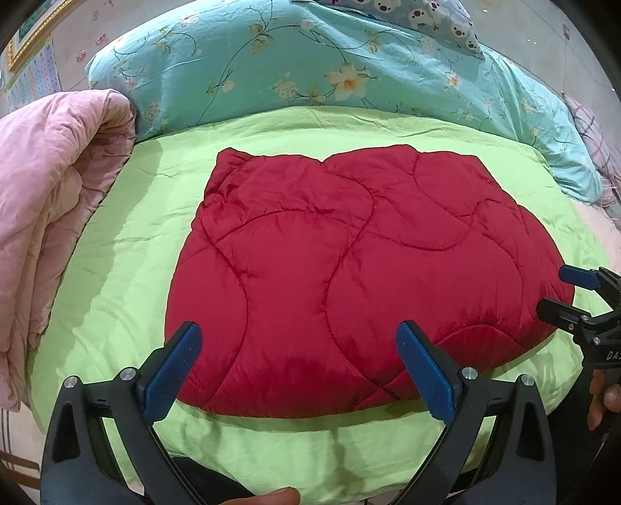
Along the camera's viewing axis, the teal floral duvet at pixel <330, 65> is 42 centimetres out.
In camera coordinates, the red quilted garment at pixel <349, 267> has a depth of 19 centimetres.
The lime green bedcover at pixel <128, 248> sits 32 centimetres from the camera.
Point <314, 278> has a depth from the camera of 18 centimetres.
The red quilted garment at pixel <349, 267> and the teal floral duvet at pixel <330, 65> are 49 centimetres apart.
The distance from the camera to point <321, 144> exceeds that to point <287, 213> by 24 centimetres.
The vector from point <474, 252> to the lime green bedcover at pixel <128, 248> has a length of 46 centimetres.
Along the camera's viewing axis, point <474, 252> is 18 centimetres out.
